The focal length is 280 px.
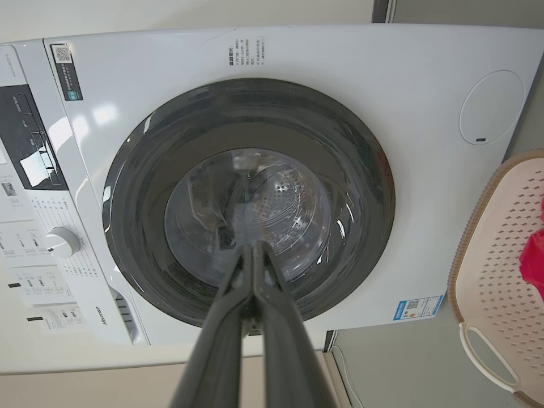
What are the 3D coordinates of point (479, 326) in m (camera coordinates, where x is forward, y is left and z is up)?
(0.431, -0.320, -0.189)

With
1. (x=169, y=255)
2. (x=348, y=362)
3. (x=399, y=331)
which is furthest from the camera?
(x=348, y=362)

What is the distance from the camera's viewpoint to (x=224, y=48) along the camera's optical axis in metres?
0.386

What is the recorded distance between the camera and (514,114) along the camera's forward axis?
1.541 ft

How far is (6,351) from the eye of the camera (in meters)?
1.117

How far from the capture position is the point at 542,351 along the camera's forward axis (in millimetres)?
385

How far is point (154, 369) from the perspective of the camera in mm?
1272

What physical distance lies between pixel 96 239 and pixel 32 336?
1081 millimetres

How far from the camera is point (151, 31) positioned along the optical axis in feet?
1.224

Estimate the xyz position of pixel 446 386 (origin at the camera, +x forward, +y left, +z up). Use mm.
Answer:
(735, -471, -492)

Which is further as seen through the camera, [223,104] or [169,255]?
[169,255]

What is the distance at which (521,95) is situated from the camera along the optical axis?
0.459 meters

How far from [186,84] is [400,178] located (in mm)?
370

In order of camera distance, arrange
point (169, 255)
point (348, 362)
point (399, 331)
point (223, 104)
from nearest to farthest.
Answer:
point (223, 104) < point (169, 255) < point (399, 331) < point (348, 362)

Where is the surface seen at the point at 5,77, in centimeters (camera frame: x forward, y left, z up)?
(37.6, 38.0, 18.2)

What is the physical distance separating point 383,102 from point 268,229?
281 mm

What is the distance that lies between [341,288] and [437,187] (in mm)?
249

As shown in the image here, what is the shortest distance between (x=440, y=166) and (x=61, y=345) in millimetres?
1563

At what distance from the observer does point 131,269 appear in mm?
486

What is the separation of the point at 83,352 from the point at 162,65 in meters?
1.390

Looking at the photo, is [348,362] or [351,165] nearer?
[351,165]

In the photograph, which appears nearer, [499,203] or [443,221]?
[499,203]

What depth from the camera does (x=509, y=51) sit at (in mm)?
430
